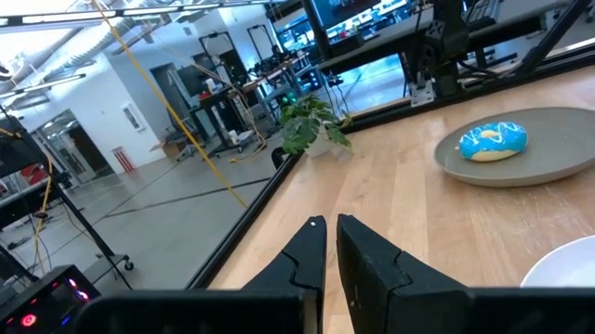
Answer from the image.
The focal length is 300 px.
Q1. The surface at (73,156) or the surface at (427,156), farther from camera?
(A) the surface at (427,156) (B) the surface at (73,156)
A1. B

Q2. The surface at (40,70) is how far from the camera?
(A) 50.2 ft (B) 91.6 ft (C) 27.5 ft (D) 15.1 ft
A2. D

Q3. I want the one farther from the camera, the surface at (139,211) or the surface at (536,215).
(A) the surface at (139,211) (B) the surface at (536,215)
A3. A

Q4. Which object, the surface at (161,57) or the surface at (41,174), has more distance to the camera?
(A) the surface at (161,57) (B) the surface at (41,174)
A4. A

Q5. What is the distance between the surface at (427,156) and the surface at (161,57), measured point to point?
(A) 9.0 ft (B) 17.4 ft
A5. B

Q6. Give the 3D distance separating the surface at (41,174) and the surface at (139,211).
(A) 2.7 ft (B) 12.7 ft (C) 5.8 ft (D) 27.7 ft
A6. C

